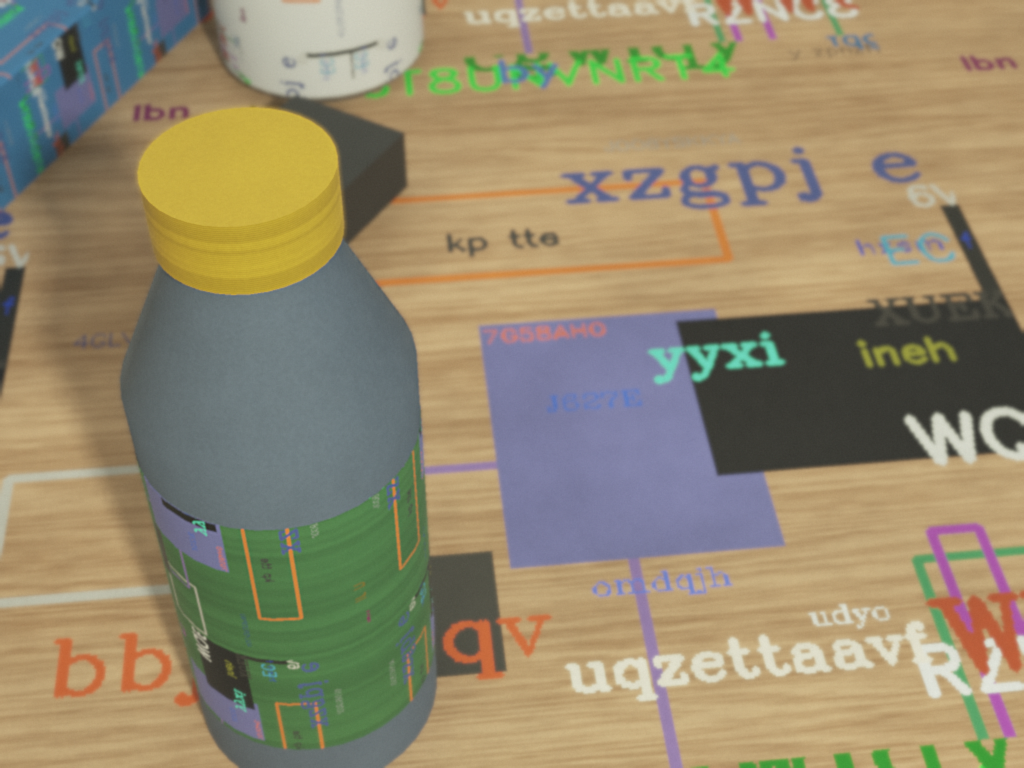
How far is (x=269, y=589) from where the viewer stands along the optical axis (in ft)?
0.853

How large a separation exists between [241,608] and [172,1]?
0.287 m

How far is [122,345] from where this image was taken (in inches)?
15.75

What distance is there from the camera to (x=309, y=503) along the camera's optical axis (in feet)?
0.808

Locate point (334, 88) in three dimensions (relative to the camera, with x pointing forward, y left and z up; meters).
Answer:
(0.471, 0.055, 0.092)

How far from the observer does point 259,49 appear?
18.31 inches

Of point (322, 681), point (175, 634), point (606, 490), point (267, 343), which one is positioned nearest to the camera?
point (267, 343)

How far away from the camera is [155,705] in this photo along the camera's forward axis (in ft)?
1.053

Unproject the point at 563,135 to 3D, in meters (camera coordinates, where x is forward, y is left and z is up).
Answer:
(0.467, -0.016, 0.077)

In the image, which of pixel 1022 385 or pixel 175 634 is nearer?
pixel 175 634

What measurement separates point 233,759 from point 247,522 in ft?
0.274

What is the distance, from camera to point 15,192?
443mm

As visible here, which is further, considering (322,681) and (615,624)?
(615,624)

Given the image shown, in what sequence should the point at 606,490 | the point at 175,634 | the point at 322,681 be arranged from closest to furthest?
the point at 322,681 → the point at 175,634 → the point at 606,490

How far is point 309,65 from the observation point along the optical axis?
46.5cm

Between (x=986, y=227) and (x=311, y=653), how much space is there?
25.4 centimetres

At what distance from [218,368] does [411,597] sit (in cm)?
7.1

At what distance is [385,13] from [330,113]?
0.043m

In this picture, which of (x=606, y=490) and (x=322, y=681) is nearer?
(x=322, y=681)

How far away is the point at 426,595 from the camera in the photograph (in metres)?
0.294

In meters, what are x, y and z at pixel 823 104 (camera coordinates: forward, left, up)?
(0.479, -0.099, 0.089)

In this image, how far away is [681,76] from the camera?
49.0cm

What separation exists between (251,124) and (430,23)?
290 millimetres
